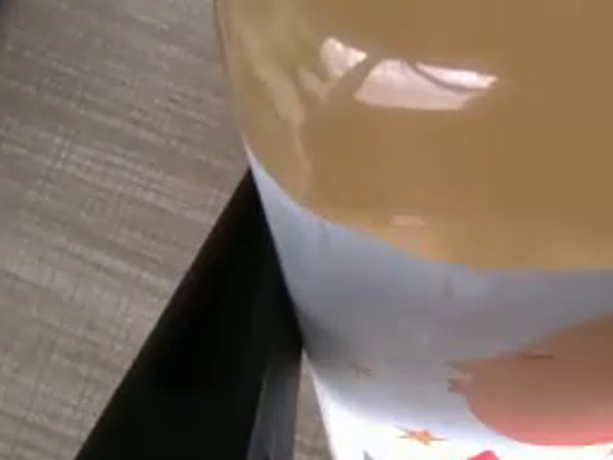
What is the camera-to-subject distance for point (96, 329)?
18.5cm

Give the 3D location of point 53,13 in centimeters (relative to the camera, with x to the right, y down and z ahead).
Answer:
(-5.8, -5.1, 19.1)

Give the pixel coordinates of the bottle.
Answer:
[573,29]

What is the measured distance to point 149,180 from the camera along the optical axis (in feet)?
0.61

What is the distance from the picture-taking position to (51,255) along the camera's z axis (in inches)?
7.37

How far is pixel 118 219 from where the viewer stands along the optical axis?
0.611ft

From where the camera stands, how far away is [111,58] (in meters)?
0.19

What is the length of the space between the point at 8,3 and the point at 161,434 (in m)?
0.14

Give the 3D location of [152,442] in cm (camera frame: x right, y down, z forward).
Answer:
(-1.4, 2.0, 7.8)

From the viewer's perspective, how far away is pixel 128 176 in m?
0.19

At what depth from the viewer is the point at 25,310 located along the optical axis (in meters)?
0.19

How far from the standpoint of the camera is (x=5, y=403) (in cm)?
18.6
